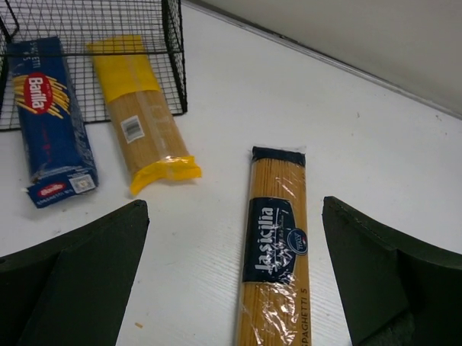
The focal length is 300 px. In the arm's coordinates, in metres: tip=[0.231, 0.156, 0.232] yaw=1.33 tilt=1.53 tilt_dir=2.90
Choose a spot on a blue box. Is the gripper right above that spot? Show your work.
Blue box: pixel (50, 117)
Going straight down, the gripper lands at: (206, 306)
Offset right in the picture: about -0.206 m
Offset up in the picture: about 0.190 m
Picture right, in the arm's axes = (cos(yaw), sin(yaw)) = (cos(1.33), sin(1.33)) = (0.238, 0.971)
Picture up, in the arm's axes = (-sin(yaw), cos(yaw)) = (-0.971, 0.238)
Move = offset right * picture right + offset up * picture up = -0.206 * (0.238, 0.971) + 0.190 * (-0.971, 0.238) = (-0.234, -0.155) m
Goal = tip + move = (0.231, 0.156) + (-0.234, -0.155) = (-0.003, 0.001) m
Length of the move = sqrt((-0.234)^2 + (-0.155)^2) = 0.281 m
Lined up (within 0.02 m)? 0.281 >= 0.02, so no
